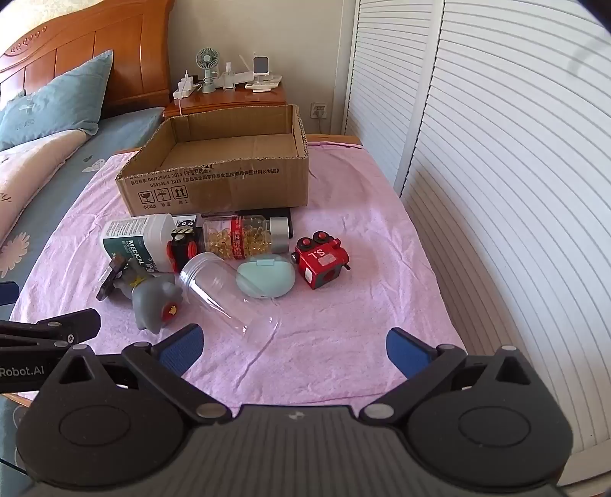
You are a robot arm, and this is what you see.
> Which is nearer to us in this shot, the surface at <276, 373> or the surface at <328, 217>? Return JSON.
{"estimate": "surface at <276, 373>"}
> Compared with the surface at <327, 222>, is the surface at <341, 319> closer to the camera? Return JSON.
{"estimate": true}
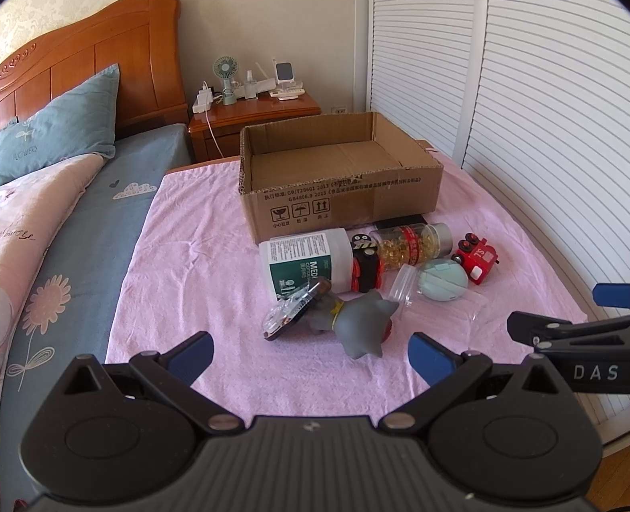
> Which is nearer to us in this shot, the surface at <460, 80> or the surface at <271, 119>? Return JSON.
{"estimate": "surface at <460, 80>"}
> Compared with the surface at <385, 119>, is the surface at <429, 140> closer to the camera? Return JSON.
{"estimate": false}
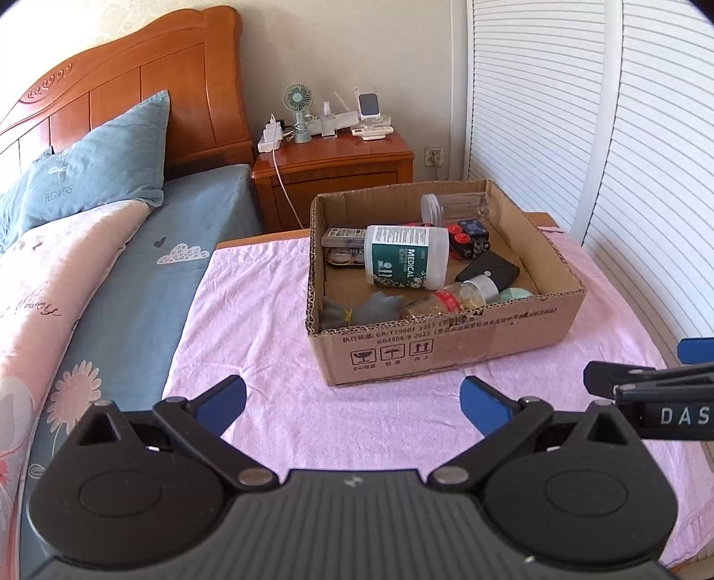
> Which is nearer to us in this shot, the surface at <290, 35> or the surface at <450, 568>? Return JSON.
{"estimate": "surface at <450, 568>"}
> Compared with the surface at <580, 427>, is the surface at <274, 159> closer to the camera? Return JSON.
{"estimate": false}
